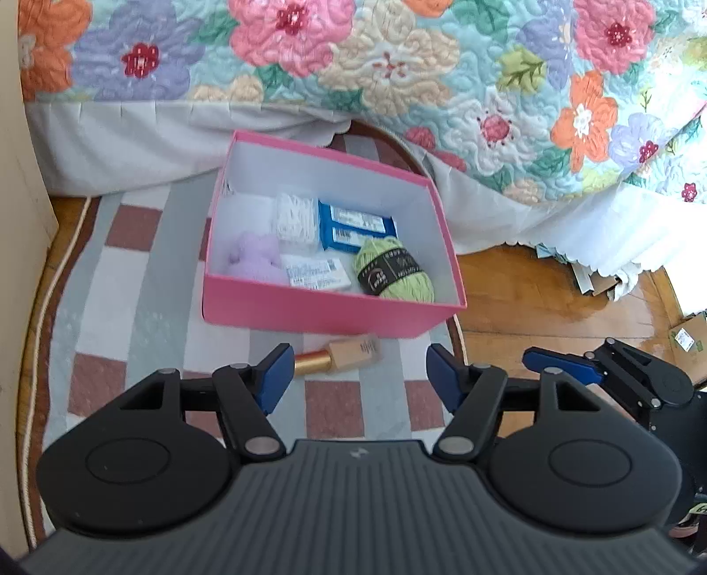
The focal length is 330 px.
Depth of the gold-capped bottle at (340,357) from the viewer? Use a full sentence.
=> In this image, the depth of the gold-capped bottle at (340,357) is roughly 36 cm.
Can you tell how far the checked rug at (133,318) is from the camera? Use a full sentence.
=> From the lens, the checked rug at (133,318) is about 30 cm away.
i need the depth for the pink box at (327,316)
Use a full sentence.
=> The camera sees the pink box at (327,316) at a depth of 35 cm.
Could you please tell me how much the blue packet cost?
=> I'm sorry, but I can't tell from the photo how much the blue packet cost.
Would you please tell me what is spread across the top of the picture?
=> It is a quilted bedspread with a colourful floral pattern.
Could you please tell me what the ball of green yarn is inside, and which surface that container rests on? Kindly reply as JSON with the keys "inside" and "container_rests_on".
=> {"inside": "pink box", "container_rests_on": "rug"}
